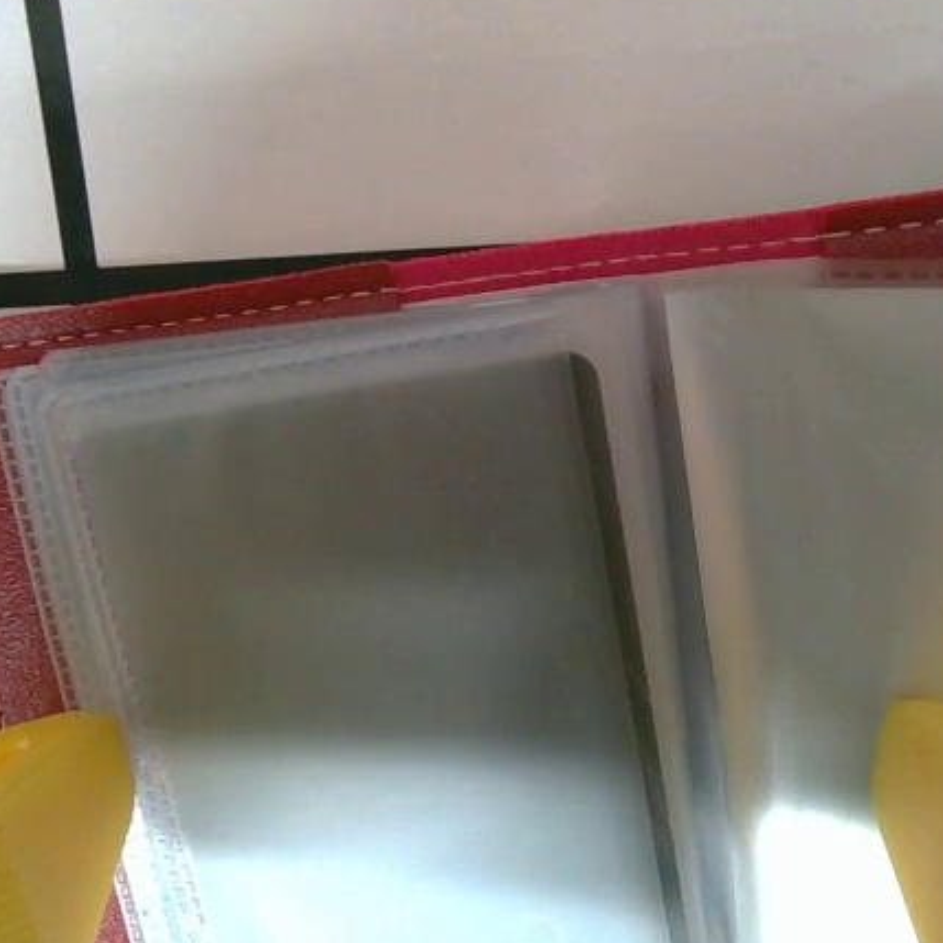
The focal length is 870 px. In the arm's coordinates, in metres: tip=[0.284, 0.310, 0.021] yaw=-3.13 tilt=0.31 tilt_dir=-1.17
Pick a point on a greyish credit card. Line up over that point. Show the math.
Greyish credit card: pixel (374, 625)
Going straight down, the gripper lands at: (500, 753)
Offset right in the image ≈ -0.013 m
Offset up in the image ≈ 0.014 m
Image right, in the arm's axes = (cos(yaw), sin(yaw)) = (cos(-3.13), sin(-3.13)) = (-1.000, -0.012)
Image up, in the arm's axes = (-sin(yaw), cos(yaw)) = (0.012, -1.000)
Move = offset right × image right + offset up × image up = -0.013 × (-1.000, -0.012) + 0.014 × (0.012, -1.000) = (0.013, -0.014) m
New position = tip + move = (0.284, 0.310) + (0.013, -0.014) = (0.297, 0.296) m
Length of the move = √(0.013² + (-0.014)²) = 0.019 m
Lined up before moving (within 0.02 m)? 0.019 < 0.02, so yes
